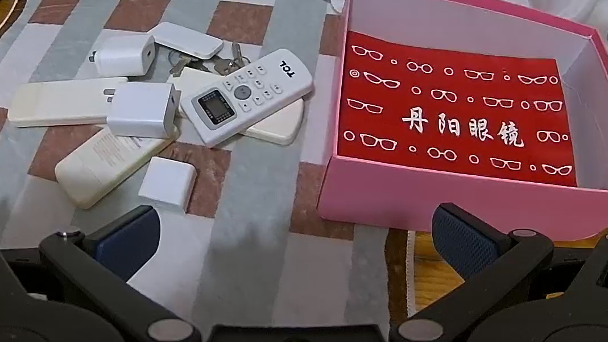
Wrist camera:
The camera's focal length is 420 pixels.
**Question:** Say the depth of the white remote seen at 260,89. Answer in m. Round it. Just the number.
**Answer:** 0.39

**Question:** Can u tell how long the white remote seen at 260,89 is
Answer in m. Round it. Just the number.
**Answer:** 0.12

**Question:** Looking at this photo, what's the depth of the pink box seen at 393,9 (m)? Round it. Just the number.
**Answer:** 0.41

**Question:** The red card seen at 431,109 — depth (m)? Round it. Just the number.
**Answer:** 0.40

